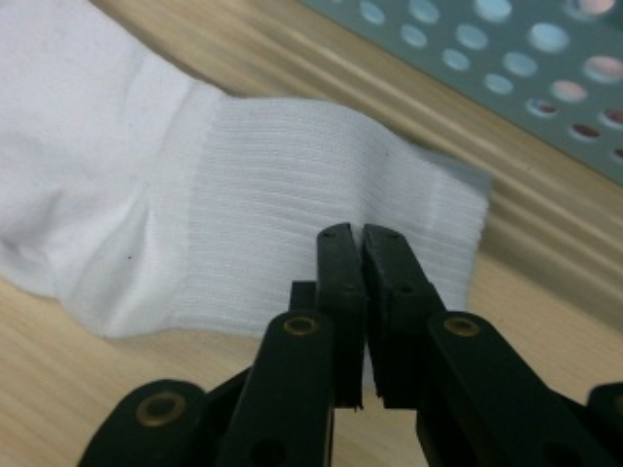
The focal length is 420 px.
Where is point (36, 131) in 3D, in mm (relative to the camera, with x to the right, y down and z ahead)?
(-88, -33, 137)

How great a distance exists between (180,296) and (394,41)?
10.8 cm

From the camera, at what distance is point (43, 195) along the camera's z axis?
134mm

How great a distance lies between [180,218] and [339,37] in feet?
0.29

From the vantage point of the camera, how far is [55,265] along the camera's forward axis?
0.453ft

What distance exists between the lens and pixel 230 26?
15.6cm

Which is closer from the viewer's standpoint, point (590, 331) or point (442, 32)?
point (442, 32)

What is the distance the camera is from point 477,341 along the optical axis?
0.219 feet

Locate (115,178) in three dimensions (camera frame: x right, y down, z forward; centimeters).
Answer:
(-6.2, -1.8, 13.6)

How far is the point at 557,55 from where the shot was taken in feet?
0.33

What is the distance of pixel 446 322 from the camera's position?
0.07 m

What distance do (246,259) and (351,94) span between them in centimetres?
7.3

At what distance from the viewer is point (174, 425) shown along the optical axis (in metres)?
0.05

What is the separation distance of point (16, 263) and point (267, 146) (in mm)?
104

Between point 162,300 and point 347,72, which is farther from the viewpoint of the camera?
point 347,72

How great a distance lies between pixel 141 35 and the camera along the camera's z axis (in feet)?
0.52

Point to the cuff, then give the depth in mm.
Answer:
(337, 209), 120 mm
